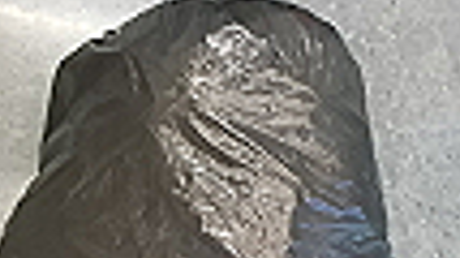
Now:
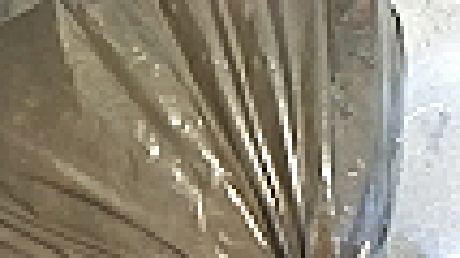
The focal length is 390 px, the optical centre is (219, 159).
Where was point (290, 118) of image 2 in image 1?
out of view
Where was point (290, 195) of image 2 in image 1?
out of view
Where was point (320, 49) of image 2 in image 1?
out of view
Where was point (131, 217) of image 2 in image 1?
out of view
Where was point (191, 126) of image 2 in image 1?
out of view
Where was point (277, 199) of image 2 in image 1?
out of view
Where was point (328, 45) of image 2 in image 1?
out of view
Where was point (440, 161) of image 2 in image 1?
out of view
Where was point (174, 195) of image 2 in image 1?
out of view
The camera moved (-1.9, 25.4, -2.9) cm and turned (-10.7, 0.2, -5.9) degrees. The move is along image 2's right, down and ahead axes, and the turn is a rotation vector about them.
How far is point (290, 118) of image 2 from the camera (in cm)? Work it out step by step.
In image 1: out of view, so can't triangulate
Depth by eye ≈ 12.7 cm
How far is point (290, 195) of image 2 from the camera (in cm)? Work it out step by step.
In image 1: out of view, so can't triangulate
Depth by eye ≈ 12.4 cm
